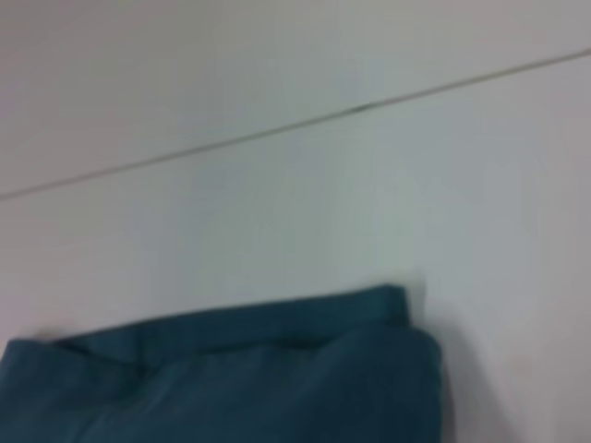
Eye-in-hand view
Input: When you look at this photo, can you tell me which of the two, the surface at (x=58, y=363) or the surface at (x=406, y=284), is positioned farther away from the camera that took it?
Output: The surface at (x=58, y=363).
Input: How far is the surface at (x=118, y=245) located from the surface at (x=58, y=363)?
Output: About 7.7 cm.
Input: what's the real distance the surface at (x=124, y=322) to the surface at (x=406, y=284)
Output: About 16.5 cm.
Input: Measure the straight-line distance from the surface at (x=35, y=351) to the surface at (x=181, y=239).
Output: About 10.6 cm.
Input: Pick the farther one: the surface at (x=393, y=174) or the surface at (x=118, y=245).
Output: The surface at (x=118, y=245).
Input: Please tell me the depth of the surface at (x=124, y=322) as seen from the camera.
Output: About 32.3 cm.
